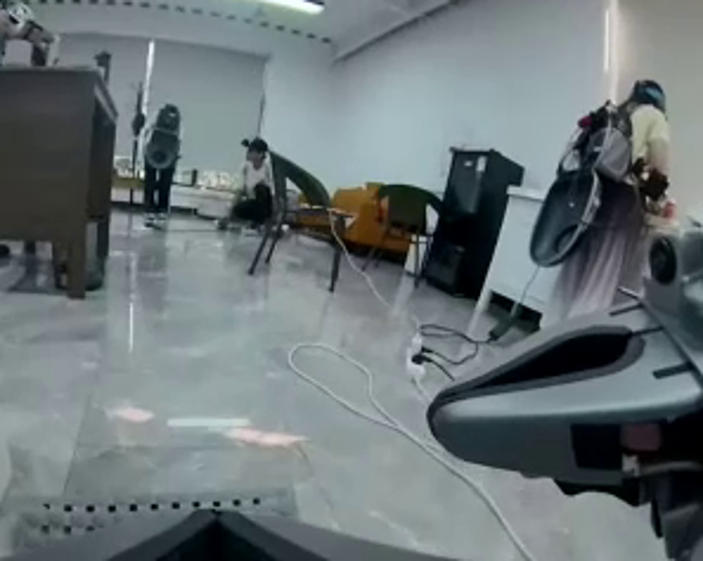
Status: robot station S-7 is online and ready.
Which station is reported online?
The station reported online is S-7.

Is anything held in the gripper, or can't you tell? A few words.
Can't tell from this view

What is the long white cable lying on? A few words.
The shiny grey floor

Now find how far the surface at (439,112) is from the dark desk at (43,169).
Roughly 3639 mm in a straight line.

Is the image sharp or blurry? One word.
Blurry

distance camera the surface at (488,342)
That's 1787 mm.

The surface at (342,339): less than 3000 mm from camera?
Yes

